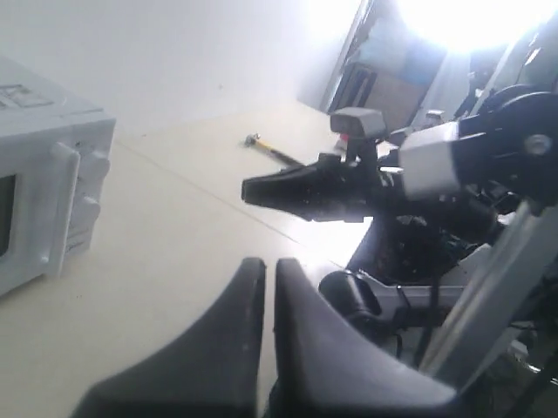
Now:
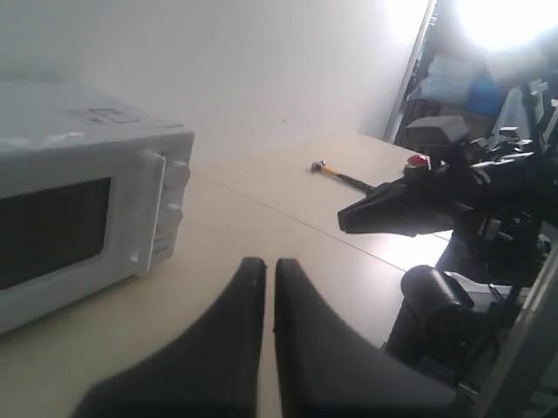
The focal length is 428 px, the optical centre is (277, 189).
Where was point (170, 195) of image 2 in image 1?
[86, 188]
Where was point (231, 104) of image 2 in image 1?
[162, 72]
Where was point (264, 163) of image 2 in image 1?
[196, 134]
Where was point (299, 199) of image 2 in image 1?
[230, 178]
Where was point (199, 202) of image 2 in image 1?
[123, 180]
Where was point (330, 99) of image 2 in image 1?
[267, 68]
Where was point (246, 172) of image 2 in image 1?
[176, 145]
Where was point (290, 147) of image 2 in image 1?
[225, 116]
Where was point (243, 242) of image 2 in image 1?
[169, 228]
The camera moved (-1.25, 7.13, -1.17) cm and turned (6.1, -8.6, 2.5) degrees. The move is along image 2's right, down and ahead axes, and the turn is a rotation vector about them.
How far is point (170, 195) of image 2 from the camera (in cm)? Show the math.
Same point in image 1: (86, 188)
Lens distortion: small
With the camera's turn undone = (86, 188) rotated by (-6.1, 8.6, -2.5) degrees = (159, 239)
Parallax in y = 239 − 195 = 44 px
Pixels from centre = 239 − 189 = 50 px
Depth = (focal length × move down − pixels from centre × move ahead) ÷ parallax = (428 × 7.13 − 50 × (-1.17)) ÷ 44 = (3051.64 − (-58.5)) ÷ 44 = 3110.14 ÷ 44 = 70.7 cm
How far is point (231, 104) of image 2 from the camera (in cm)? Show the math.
Same point in image 1: (162, 72)
Lens distortion: small
With the camera's turn undone = (162, 72) rotated by (-6.1, 8.6, -2.5) degrees = (227, 126)
Parallax in y = 126 − 104 = 22 px
Pixels from centre = 126 − 189 = -63 px
Depth = (focal length × move down − pixels from centre × move ahead) ÷ parallax = (428 × 7.13 − (-63) × (-1.17)) ÷ 22 = (3051.64 − 73.71) ÷ 22 = 2977.93 ÷ 22 = 135.4 cm
